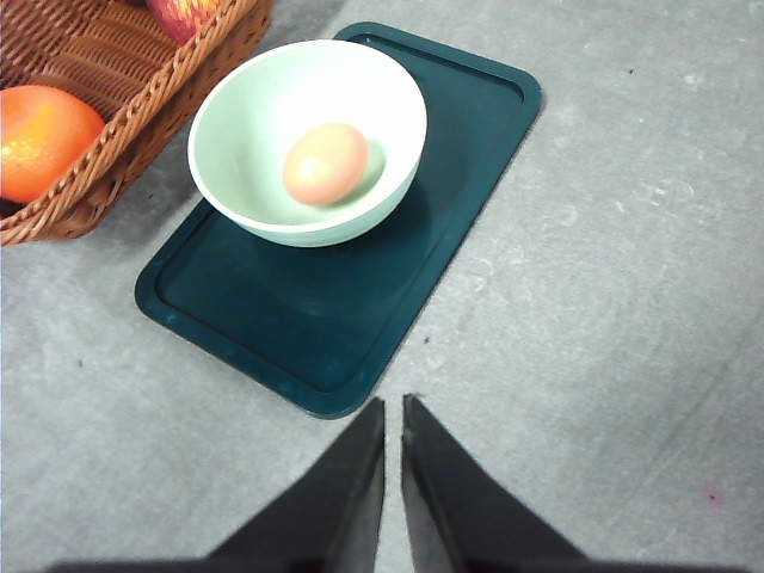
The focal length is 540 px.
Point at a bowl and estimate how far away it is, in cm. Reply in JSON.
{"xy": [245, 143], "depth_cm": 32.9}
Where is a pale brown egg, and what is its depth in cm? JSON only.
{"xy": [325, 162], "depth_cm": 31.6}
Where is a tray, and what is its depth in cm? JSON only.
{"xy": [359, 300], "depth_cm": 31.9}
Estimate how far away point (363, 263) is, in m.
0.330
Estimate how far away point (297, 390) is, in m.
0.294
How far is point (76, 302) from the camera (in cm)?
34.0
